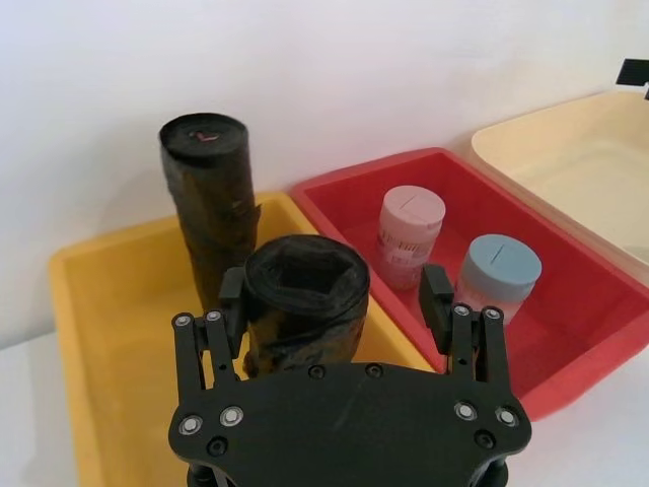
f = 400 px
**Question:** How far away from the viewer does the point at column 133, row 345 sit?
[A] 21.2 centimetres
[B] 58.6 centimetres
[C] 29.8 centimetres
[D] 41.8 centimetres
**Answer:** C

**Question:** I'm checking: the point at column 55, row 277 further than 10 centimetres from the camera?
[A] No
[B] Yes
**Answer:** B

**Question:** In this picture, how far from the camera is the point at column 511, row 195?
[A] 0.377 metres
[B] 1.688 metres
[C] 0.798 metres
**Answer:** A

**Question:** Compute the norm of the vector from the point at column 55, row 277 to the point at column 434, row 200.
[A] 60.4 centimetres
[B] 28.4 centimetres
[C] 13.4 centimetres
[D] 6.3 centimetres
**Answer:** B

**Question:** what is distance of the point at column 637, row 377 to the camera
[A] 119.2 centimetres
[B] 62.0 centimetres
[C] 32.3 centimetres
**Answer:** C

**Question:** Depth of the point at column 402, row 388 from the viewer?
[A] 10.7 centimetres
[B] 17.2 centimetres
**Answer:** A

